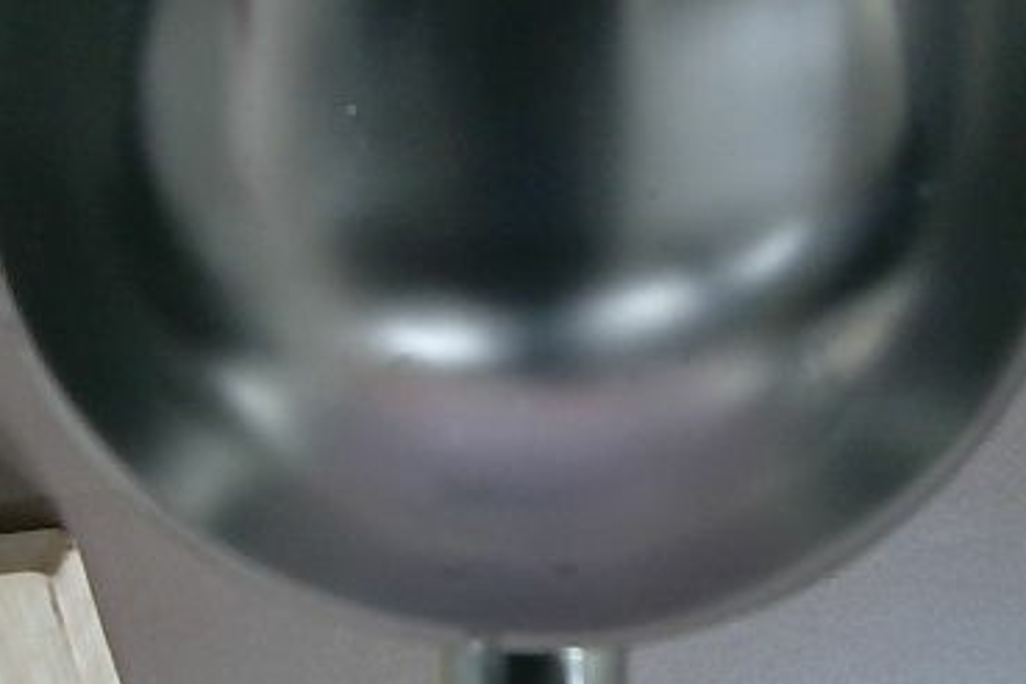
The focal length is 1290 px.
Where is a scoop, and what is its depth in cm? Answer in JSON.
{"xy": [532, 151], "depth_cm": 11.9}
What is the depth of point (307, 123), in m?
0.118
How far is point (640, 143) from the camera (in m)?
0.120
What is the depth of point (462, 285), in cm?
12.1
